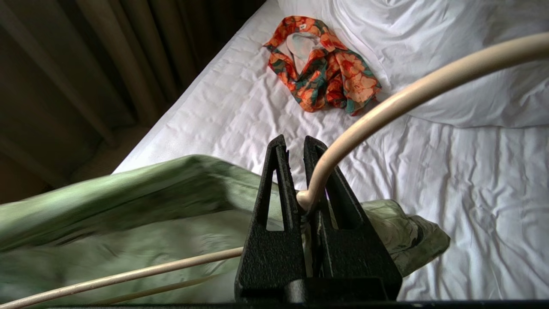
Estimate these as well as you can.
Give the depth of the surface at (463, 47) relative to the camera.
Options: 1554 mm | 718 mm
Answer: 718 mm
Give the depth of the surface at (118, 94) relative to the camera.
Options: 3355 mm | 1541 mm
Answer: 1541 mm
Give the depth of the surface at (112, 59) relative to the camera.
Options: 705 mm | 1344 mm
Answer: 1344 mm
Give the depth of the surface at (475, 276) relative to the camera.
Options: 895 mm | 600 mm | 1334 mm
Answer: 600 mm
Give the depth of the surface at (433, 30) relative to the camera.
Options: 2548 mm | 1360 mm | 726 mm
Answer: 726 mm
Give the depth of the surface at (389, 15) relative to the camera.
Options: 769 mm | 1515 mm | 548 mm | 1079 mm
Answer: 769 mm
